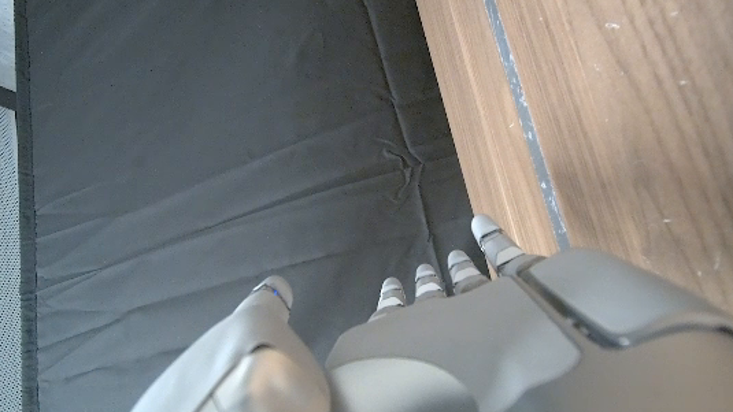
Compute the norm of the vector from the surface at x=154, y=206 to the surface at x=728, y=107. Best guess: 71.5 centimeters.
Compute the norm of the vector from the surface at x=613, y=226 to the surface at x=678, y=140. Best guess: 6.1 centimeters.
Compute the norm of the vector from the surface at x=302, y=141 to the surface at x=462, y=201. Best guess: 30.3 centimeters.
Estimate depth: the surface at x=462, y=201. Depth: 52.6 centimeters.
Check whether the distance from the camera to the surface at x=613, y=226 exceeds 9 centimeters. yes
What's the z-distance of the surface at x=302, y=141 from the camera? 56.5 centimeters or so.
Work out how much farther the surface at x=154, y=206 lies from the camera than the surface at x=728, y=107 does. It's 49.8 centimeters farther away.
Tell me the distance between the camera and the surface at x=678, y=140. Depth: 11.4 centimeters.
